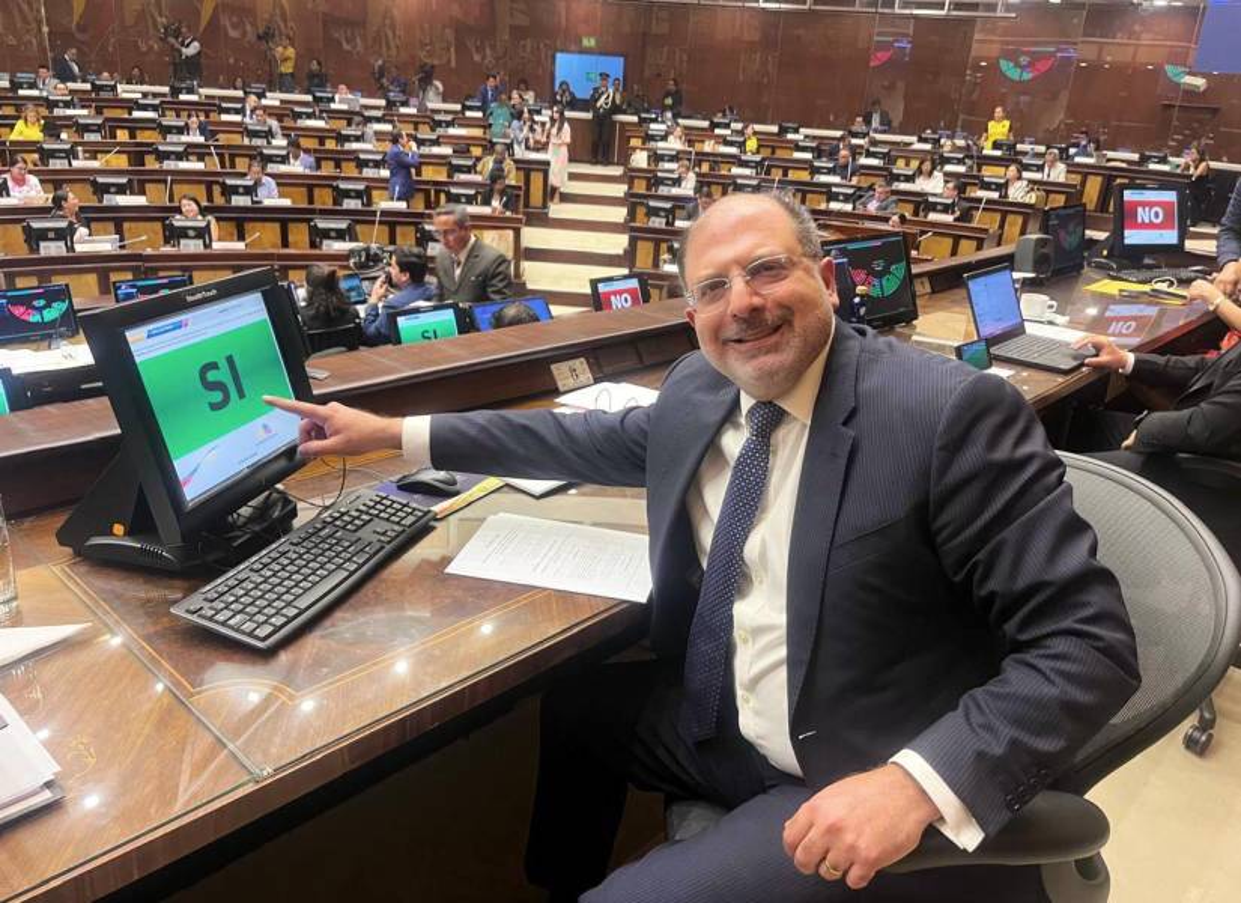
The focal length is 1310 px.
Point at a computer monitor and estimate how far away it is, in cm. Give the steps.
Position in the image: (193, 420)
Opposite edges: (145, 562), (241, 276)
Apparent size = √((241 - 145)² + (562 - 276)²) = 302 px
Physical size ≈ 37.6 cm
Depth = focal length × physical size / apparent size = 1310 × 37.6 / 302 = 163.1 cm
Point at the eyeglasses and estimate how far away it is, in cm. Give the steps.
Position in the image: (751, 274)
Opposite edges: (689, 300), (801, 258)
Apparent size = √((801 - 689)² + (300 - 258)²) = 120 px
Physical size ≈ 14.4 cm
Depth = focal length × physical size / apparent size = 1310 × 14.4 / 120 = 157.2 cm
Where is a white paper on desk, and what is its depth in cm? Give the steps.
Position in the image: (558, 557)
Opposite edges: (465, 547), (649, 568)
Apparent size = √((649 - 465)² + (568 - 547)²) = 185 px
Physical size ≈ 24.5 cm
Depth = focal length × physical size / apparent size = 1310 × 24.5 / 185 = 173.5 cm
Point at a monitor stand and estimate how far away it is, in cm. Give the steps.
Position in the image: (164, 548)
Opposite edges: (62, 524), (285, 533)
Apparent size = √((285 - 62)² + (533 - 524)²) = 223 px
Physical size ≈ 27.8 cm
Depth = focal length × physical size / apparent size = 1310 × 27.8 / 223 = 163.3 cm
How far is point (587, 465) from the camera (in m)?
1.845
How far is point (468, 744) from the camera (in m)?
2.212
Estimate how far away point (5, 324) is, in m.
4.389
